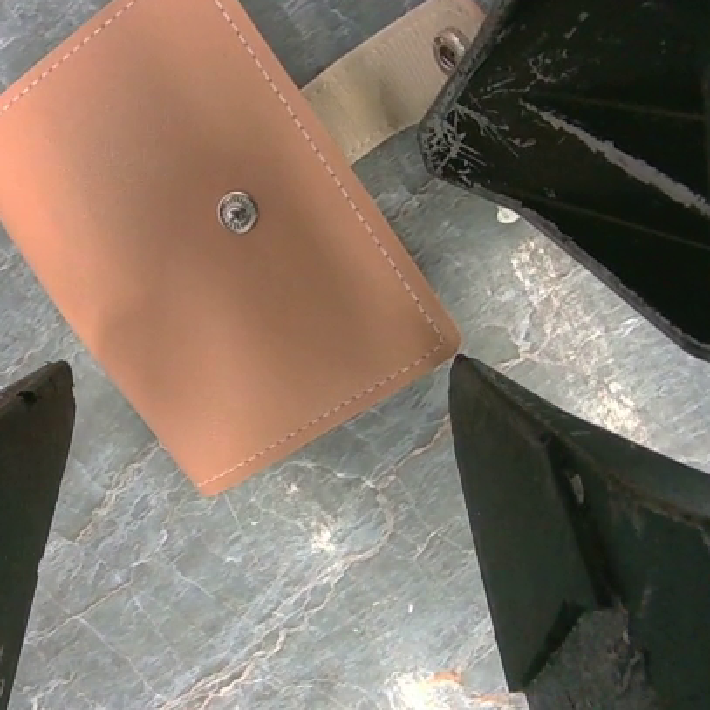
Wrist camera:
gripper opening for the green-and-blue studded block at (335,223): Not found
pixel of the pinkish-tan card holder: (206,239)
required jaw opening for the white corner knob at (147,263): Not in view
